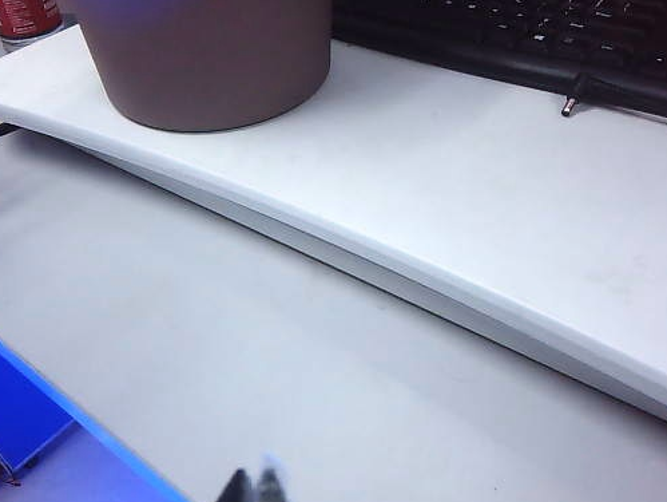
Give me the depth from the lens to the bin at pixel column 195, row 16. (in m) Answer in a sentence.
The z-distance from the camera to the bin at pixel column 195, row 16 is 0.341 m.
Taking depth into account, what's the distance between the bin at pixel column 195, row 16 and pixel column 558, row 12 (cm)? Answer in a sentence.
The straight-line distance between the bin at pixel column 195, row 16 and pixel column 558, row 12 is 25.5 cm.
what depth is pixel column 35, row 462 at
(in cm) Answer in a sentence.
Pixel column 35, row 462 is at a depth of 117.0 cm.
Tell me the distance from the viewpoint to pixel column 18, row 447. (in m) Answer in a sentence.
The z-distance from the camera to pixel column 18, row 447 is 1.102 m.
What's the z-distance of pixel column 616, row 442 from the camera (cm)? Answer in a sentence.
The z-distance from the camera to pixel column 616, row 442 is 27.6 cm.
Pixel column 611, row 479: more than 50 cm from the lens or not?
no
